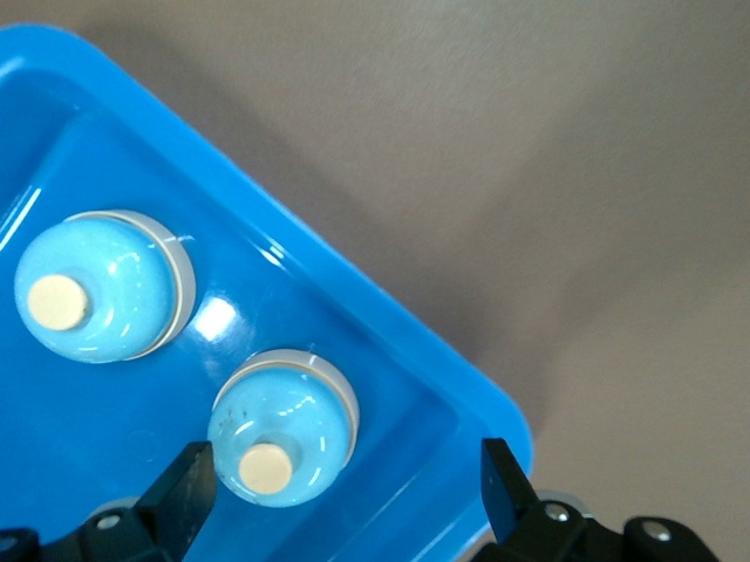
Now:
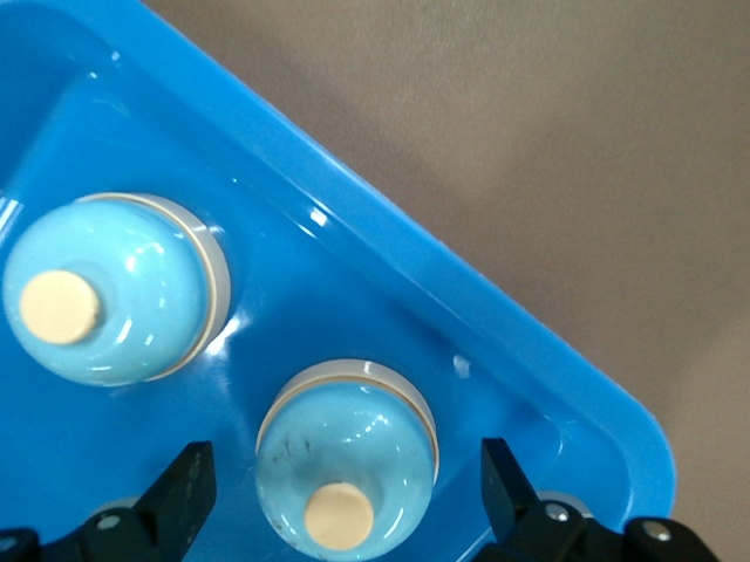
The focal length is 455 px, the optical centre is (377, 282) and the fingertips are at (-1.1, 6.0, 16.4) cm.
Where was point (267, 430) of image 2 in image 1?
[219, 401]
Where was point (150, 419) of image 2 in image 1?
[130, 390]
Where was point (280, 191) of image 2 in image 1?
[235, 217]
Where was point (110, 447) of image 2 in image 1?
[97, 411]
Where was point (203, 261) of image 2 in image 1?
[171, 267]
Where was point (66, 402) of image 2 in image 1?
[61, 374]
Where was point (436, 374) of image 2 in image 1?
[361, 365]
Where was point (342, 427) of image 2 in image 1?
[276, 402]
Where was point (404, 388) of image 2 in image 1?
[332, 375]
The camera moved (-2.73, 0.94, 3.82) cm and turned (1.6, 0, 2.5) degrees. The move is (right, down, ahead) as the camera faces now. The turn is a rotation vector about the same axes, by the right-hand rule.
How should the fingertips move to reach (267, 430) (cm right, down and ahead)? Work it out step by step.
Match in image 1: (219, 401)
Lens distortion: small
With the camera's turn undone = (219, 401) rotated by (-1.6, 0, -2.5) degrees = (223, 422)
Shift in x = 223 - 267 = -44 px
Pixels from centre = 223 - 377 = -154 px
Depth = (focal length * move right - pixels from centre * move ahead) / shift = (455 * (-2.73) - (-154) * 3.82) / (-44) = (-1242.15 - (-588.28)) / (-44) = -653.87 / (-44) = 14.9 cm
Right of the camera = (x - centre x) * depth / focal length = (267 - 377) * 14.9 / 455 = -3.6 cm
Down from the camera = (y - centre y) * depth / focal length = (430 - 282) * 14.9 / 455 = 4.8 cm
From the fingertips = (right, down, depth) - fingertips = (-3.6, 4.8, 14.9) - (-1.1, 6.0, 16.4) = (-2.5, -1.2, -1.5) cm
Between the fingers? maybe
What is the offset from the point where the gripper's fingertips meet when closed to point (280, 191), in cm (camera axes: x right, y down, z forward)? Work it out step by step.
Match in image 1: (235, 217)
Lens distortion: small
With the camera's turn undone = (235, 217) rotated by (-1.6, 0, -2.5) degrees = (233, 236)
Shift in x = 233 - 280 = -47 px
Pixels from centre = 233 - 377 = -144 px
Depth = (focal length * move right - pixels from centre * move ahead) / shift = (455 * (-2.73) - (-144) * 3.82) / (-47) = (-1242.15 - (-550.08)) / (-47) = -692.07 / (-47) = 14.7 cm
Right of the camera = (x - centre x) * depth / focal length = (280 - 377) * 14.7 / 455 = -3.1 cm
Down from the camera = (y - centre y) * depth / focal length = (191 - 282) * 14.7 / 455 = -2.9 cm
From the fingertips = (right, down, depth) - fingertips = (-3.1, -2.9, 14.7) - (-1.1, 6.0, 16.4) = (-2.0, -8.9, -1.7) cm
Between the fingers? no
